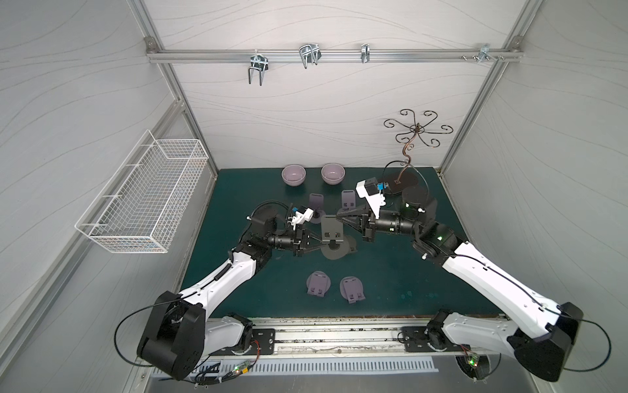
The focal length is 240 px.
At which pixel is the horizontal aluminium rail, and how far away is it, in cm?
(152, 55), 78.2 cm
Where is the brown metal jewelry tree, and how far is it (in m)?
(400, 181), 1.166 m
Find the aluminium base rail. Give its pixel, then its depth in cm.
(297, 338), 76.4 cm
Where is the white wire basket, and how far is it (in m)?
(143, 204), 0.704 m
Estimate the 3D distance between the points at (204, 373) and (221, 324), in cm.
26.4
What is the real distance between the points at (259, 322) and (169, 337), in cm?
43.5
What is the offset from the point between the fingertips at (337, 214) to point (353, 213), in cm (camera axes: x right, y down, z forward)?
3.6, -0.6, -3.3
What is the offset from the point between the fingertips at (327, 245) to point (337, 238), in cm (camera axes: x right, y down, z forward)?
2.4, -3.0, -5.3
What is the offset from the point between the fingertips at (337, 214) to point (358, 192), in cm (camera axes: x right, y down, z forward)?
4.4, -5.8, -7.4
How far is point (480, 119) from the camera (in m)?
0.998
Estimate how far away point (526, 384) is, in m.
0.702
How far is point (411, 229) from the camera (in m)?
0.523
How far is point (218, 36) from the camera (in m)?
0.800
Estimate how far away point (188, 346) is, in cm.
40.2
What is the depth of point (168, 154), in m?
0.813
